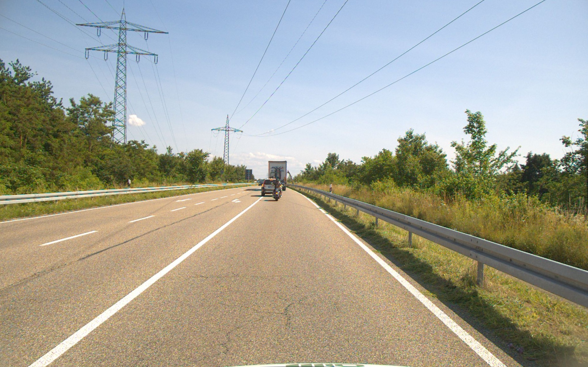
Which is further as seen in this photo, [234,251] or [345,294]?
[234,251]

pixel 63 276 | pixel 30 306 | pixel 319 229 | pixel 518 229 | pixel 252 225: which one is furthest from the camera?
pixel 252 225

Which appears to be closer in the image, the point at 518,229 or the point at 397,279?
the point at 397,279

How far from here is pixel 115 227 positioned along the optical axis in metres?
14.5

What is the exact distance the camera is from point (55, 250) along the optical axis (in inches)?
393

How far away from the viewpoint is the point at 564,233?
10.6 metres

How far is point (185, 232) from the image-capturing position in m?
13.7

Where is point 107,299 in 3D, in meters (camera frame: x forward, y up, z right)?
(6.09, -1.40, -2.36)

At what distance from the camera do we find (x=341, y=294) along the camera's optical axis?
651cm

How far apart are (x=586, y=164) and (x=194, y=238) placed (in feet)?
59.0

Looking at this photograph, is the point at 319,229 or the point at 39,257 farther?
the point at 319,229

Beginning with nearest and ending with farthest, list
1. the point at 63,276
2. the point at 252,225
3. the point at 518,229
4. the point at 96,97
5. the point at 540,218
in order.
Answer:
the point at 63,276 < the point at 540,218 < the point at 518,229 < the point at 252,225 < the point at 96,97

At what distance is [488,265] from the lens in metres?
7.13

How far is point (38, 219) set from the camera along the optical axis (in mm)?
16701

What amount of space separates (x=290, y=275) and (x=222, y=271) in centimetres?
115

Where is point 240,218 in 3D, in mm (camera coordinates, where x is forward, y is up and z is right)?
(18386, -1358, -2169)

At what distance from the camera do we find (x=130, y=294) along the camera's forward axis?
20.9ft

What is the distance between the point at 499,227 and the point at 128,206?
1858 centimetres

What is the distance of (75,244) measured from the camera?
1093cm

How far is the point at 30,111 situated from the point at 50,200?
24162 mm

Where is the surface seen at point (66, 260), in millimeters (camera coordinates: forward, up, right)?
(8812, -1361, -4145)

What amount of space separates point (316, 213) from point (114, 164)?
39.3m

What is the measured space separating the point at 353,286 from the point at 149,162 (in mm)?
54694
